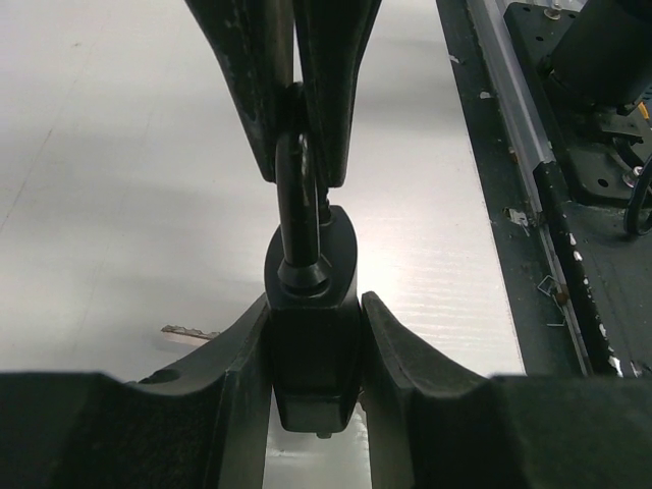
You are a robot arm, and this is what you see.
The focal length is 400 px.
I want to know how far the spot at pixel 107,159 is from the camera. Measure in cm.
Approximately 20.4cm

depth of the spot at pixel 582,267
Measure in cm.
Approximately 20.5cm

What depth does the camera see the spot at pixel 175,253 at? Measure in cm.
Approximately 18.2cm

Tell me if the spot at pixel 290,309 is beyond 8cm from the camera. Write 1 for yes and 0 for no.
1

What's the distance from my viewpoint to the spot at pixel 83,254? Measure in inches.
Approximately 6.9in

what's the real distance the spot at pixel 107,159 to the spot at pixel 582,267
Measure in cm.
Approximately 25.4cm

